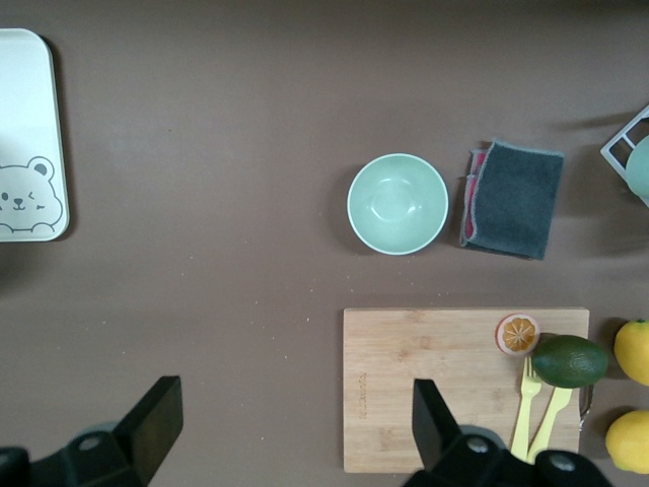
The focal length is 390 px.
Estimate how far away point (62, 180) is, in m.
0.516
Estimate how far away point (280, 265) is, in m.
0.532
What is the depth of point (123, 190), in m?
0.524
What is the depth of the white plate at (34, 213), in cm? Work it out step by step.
Physical span ≈ 26.4 cm
Edge pixels: (34, 33), (34, 239)
Span in pixels = 239 - 33 = 206 px
Distance = focal length · physical span / span in pixels = 390 · 26.4 / 206 = 50.0 cm
